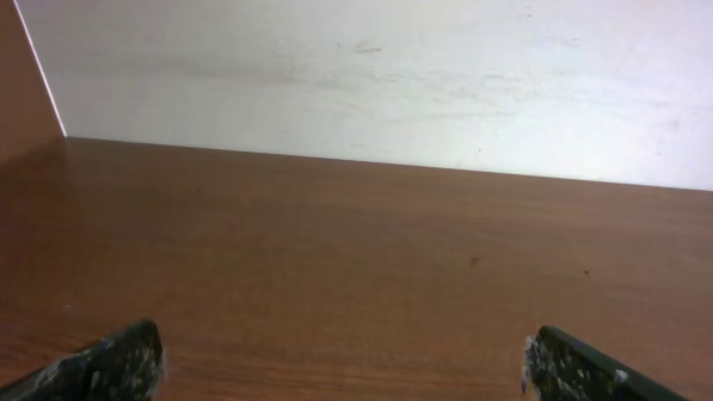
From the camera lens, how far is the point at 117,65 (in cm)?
59.6

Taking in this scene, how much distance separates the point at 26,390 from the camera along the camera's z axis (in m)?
0.060

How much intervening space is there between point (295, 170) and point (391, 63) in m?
0.208

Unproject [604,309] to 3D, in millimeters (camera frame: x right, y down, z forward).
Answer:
(230, 101, 356)

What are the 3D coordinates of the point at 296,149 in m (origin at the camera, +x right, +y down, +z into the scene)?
(-0.098, -0.083, 0.635)

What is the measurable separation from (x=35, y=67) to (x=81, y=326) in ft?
1.688

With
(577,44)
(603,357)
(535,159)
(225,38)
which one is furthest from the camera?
(535,159)

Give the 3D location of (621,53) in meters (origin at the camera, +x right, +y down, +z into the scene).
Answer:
(0.358, -0.199, 0.523)

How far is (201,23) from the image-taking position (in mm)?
557

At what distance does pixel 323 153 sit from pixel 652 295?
463 mm

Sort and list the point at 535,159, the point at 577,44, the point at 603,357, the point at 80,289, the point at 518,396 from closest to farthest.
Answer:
the point at 603,357 → the point at 518,396 → the point at 80,289 → the point at 577,44 → the point at 535,159

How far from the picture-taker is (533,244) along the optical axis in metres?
0.446

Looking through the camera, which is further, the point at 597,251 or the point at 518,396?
the point at 597,251

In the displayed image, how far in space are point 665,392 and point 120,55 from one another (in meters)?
0.715

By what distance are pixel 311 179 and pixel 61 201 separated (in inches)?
12.37

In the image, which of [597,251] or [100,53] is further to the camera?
[100,53]

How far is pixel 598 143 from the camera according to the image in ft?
1.914

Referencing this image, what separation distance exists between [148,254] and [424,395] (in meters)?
0.299

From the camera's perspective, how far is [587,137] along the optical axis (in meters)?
0.581

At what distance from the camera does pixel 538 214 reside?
50.6 cm

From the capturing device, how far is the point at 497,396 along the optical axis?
0.272 metres

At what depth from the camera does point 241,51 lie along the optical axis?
0.571 metres

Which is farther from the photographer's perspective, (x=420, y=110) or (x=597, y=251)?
(x=420, y=110)
